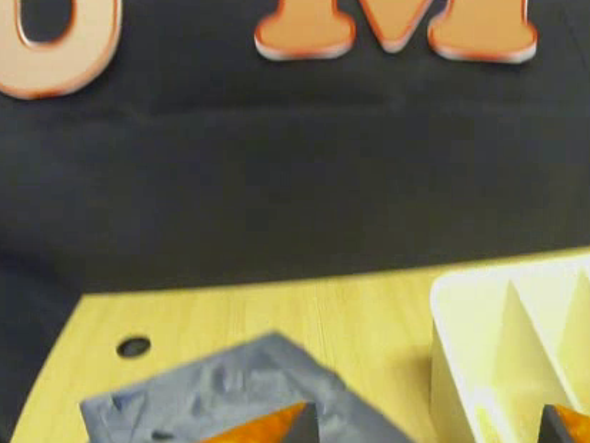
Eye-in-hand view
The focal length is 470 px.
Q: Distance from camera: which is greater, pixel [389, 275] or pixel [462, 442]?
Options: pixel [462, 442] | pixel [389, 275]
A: pixel [389, 275]
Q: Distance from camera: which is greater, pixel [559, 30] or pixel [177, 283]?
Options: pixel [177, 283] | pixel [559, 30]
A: pixel [177, 283]
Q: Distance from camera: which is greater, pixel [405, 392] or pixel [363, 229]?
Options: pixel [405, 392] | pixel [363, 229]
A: pixel [363, 229]
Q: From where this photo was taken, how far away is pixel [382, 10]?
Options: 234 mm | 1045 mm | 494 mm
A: 494 mm
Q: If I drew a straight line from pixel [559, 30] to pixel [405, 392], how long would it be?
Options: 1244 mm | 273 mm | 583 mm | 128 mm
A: 583 mm
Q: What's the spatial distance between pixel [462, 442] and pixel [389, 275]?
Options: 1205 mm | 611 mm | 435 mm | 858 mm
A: 435 mm
